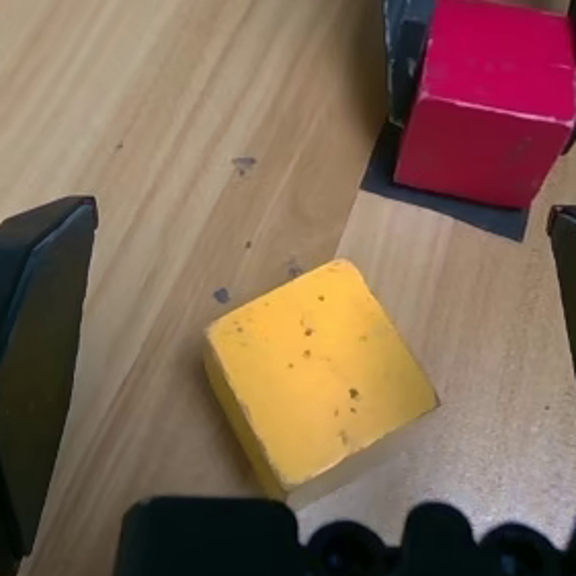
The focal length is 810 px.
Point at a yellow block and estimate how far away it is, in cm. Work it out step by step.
Position in the image: (318, 374)
Endpoints: (267, 294), (355, 451)
Size in the image = sqrt((355 - 267)^2 + (451 - 294)^2) = 180 px
Physical size: about 3.9 cm
Distance = focal length * physical size / size in the image = 810 * 3.9 / 180 = 17.6 cm
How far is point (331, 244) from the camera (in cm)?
23.3
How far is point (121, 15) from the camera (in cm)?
27.8
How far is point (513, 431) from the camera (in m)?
0.205
